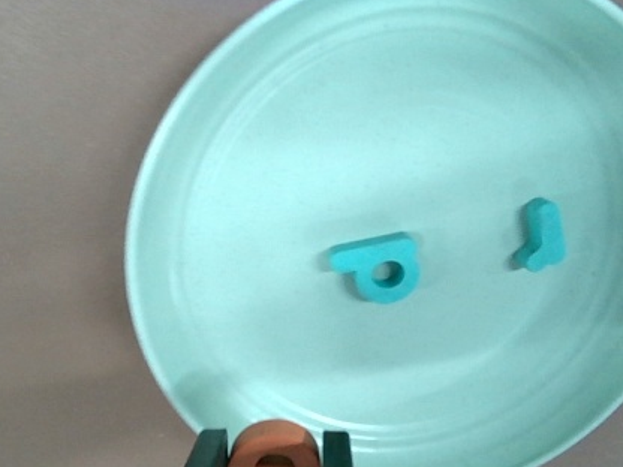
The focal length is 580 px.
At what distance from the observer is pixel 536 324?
23.1cm

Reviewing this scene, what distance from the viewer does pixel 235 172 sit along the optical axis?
0.647 feet

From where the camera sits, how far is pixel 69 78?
189mm

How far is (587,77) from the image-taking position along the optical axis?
0.193 metres

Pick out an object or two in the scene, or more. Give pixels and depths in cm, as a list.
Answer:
- green plate (432, 90): 19.7 cm

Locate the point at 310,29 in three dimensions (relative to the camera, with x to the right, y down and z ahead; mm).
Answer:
(0, -62, 179)

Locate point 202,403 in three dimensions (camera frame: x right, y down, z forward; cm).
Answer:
(-4.0, 6.3, 21.3)

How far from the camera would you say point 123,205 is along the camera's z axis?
205 mm

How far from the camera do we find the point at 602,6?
172 millimetres

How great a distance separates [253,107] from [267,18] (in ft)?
0.104

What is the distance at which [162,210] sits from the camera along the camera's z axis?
18.9 centimetres

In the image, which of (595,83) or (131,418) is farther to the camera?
(131,418)

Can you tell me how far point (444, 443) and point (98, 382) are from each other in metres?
0.144

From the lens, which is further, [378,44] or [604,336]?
[604,336]

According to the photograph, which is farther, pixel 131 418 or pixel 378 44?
pixel 131 418

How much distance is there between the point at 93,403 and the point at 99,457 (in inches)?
1.06

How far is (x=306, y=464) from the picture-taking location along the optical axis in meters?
0.146

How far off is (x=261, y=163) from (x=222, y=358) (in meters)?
0.075
